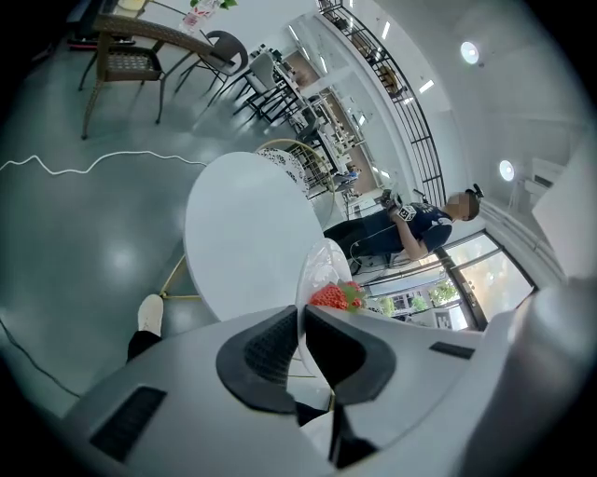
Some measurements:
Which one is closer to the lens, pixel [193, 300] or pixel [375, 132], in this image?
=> pixel [193, 300]
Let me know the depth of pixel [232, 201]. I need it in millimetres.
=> 233 millimetres
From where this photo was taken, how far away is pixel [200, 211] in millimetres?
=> 173 millimetres
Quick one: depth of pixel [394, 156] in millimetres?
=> 3585 millimetres
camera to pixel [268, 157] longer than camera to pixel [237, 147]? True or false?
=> false
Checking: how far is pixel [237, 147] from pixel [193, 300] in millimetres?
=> 1431 millimetres
